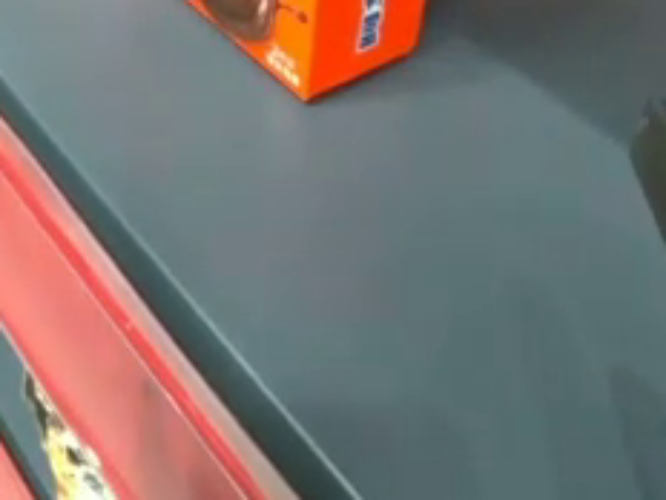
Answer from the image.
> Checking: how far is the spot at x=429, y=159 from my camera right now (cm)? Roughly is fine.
Maybe 26 centimeters.
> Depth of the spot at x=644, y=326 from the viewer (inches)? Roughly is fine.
Maybe 9 inches.
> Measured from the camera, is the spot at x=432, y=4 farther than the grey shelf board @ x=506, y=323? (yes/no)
Yes
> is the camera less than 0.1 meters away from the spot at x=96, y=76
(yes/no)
No
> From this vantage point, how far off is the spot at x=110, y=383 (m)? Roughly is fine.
I'd say 0.23 meters.
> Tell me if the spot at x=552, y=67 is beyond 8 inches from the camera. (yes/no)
Yes
